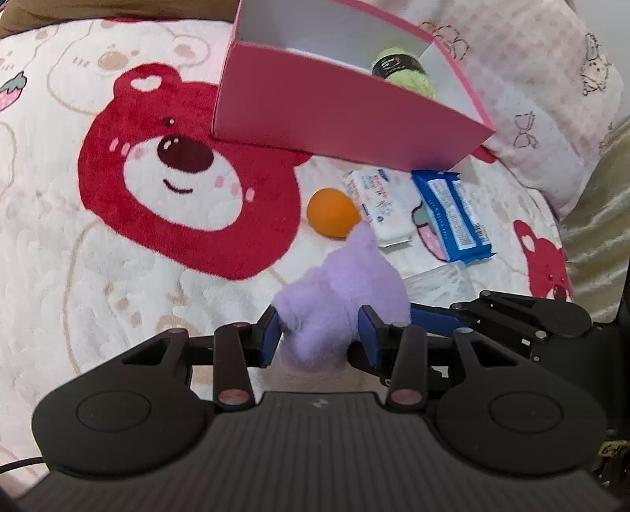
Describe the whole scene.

A black gripper is at a fuzzy purple plush toy above a white bedspread decorated with red bear faces. Near the toy lie a round orange object, a white packet and a blue packet, with an open pink box holding a green ball-shaped item behind them. Pillows are visible along the top of the view.

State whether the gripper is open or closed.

Partly open, around an object

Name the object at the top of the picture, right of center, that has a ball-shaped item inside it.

It is an open pink box with a white interior.

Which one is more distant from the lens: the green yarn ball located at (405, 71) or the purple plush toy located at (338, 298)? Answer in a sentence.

Measured from the camera, the farther of the green yarn ball located at (405, 71) and the purple plush toy located at (338, 298) is the green yarn ball.

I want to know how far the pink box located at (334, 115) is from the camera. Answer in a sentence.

Looking through the camera, the pink box located at (334, 115) is about 23.6 cm away.

